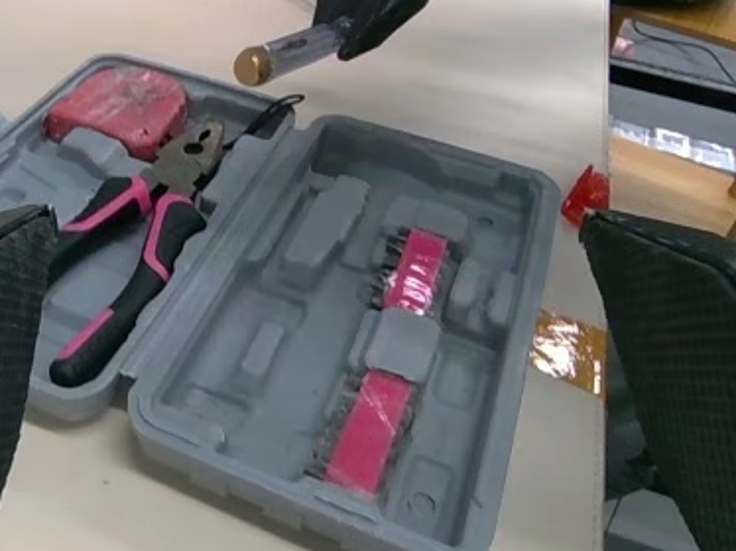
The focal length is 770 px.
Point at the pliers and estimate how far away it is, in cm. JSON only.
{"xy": [164, 189], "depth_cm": 34.6}
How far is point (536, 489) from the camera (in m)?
0.261
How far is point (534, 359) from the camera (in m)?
0.304
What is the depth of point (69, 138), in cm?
37.1
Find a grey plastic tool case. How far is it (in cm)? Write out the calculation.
Position in the image: (235, 367)
Edges: (90, 259), (522, 386)
Size in pixels = sqrt((522 - 90)**2 + (386 - 259)**2) = 450 px
Actual size ~ 17.4 cm
Distance from the camera = focal length * actual size / size in pixels = 770 * 17.4 / 450 = 29.8 cm
